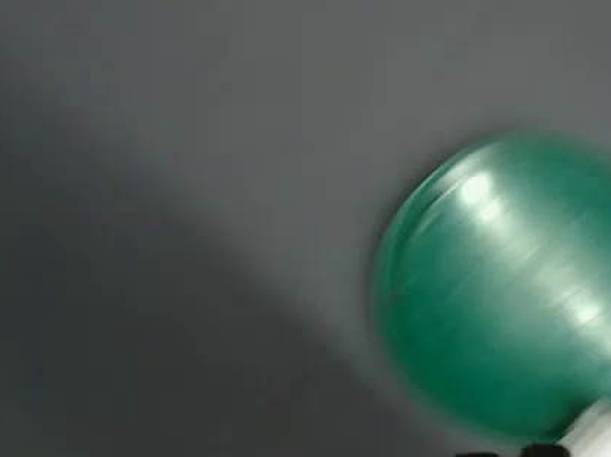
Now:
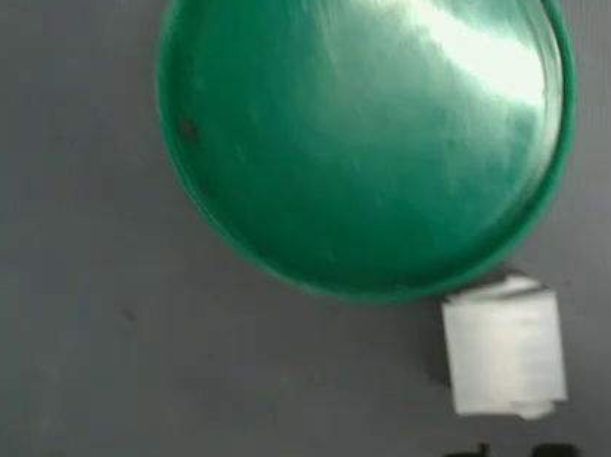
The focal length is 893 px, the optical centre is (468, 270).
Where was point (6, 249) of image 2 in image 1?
[195, 328]
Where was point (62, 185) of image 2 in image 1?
[256, 277]
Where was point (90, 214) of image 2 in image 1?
[277, 304]
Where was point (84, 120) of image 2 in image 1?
[285, 226]
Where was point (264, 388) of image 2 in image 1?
out of view
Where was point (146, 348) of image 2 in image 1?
[307, 421]
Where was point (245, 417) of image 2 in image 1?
out of view
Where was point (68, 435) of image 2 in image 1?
out of view
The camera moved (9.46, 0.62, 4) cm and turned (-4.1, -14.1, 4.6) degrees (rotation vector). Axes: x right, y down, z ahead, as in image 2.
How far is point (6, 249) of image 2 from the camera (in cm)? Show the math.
In image 1: (195, 328)
Lens distortion: too large to triangulate
Estimated depth ≈ 20.7 cm
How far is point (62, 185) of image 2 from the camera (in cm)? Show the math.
In image 1: (256, 277)
Lens distortion: small
With the camera's turn undone = (256, 277) rotated by (4.1, 14.1, -4.6) degrees = (478, 221)
Shift in x = 478 - 62 = 416 px
Pixels from centre = 478 - 468 = 10 px
Depth = (focal length · move right - pixels from centre · move ahead) / shift = (893 · 9.46 - 10 · 4) / 416 = (8447.78 - 40) / 416 = 8407.78 / 416 = 20.2 cm
